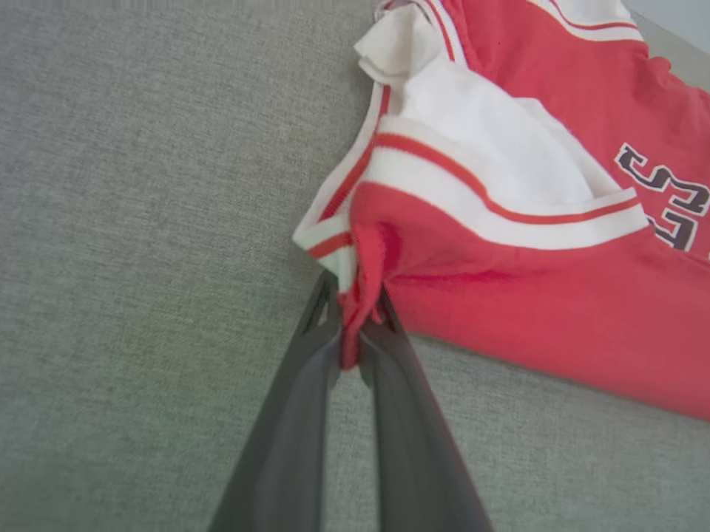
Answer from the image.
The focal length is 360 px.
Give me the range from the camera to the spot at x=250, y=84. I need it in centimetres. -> 14.1 centimetres
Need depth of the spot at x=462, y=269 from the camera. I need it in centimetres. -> 13.8 centimetres
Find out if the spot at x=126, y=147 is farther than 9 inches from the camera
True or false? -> false
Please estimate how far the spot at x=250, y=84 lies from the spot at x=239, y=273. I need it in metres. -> 0.079 metres
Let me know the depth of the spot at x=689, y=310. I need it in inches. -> 7.2 inches
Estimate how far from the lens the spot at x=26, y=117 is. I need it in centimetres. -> 11.3 centimetres
